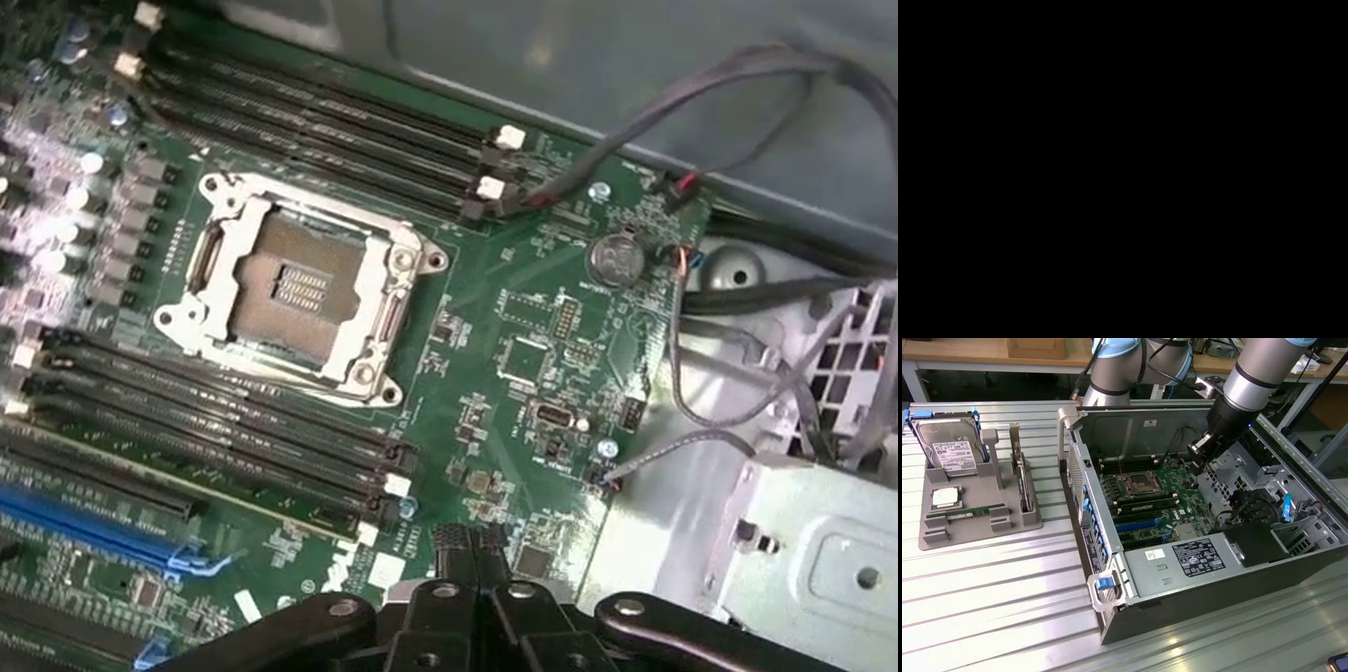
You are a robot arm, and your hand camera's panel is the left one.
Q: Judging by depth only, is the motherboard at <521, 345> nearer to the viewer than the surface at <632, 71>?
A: no
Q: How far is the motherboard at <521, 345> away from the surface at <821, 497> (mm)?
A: 116 mm
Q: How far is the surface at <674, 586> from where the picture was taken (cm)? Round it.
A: 25 cm
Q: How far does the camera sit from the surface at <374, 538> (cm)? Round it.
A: 25 cm
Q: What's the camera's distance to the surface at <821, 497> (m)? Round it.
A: 0.17 m
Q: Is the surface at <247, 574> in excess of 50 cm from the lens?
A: no
